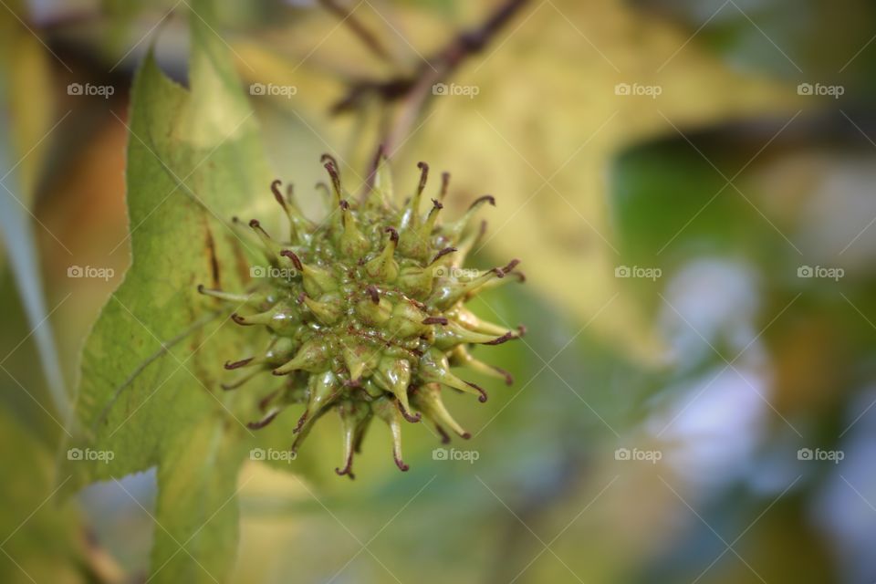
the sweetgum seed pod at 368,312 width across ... 3.5 cm
